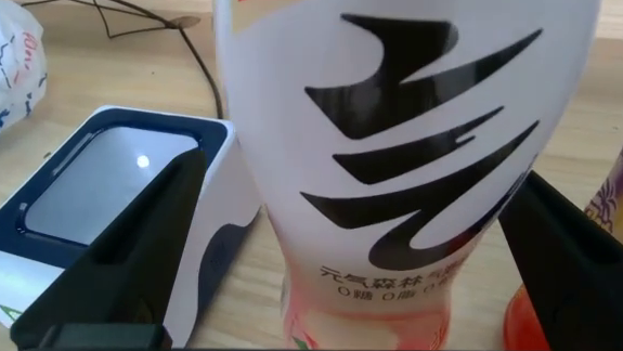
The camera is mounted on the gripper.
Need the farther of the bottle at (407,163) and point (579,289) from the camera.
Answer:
point (579,289)
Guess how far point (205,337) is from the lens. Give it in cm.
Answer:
~17.4 centimeters
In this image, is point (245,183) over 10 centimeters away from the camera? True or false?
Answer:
true
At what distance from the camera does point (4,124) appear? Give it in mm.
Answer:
~304 millimeters
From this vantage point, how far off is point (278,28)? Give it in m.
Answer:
~0.046 meters
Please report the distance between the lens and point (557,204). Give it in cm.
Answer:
~8.8 centimeters
